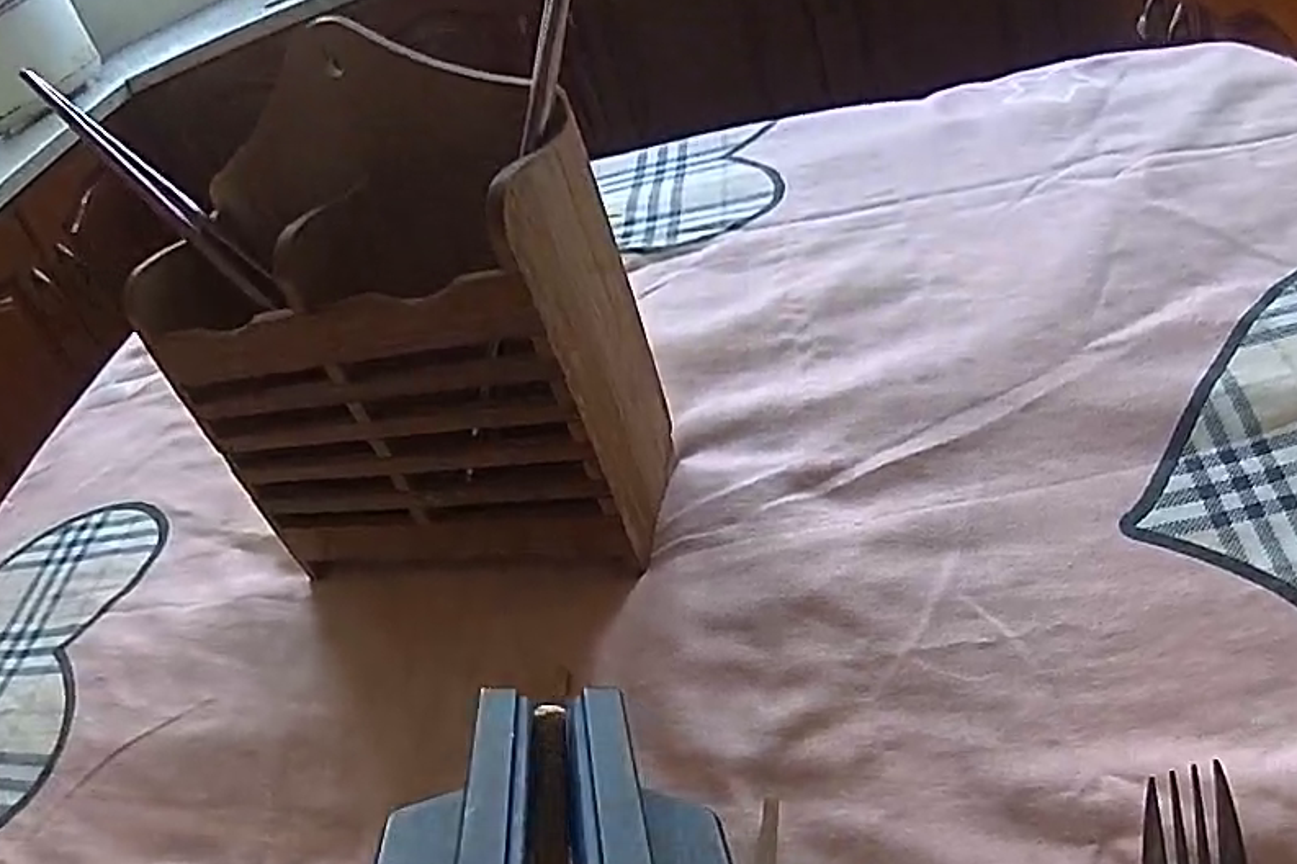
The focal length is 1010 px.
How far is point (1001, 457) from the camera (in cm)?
28.2
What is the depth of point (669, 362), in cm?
38.1
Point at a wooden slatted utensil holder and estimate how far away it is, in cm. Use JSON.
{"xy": [465, 408], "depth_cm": 28.4}
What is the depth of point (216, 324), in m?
0.31
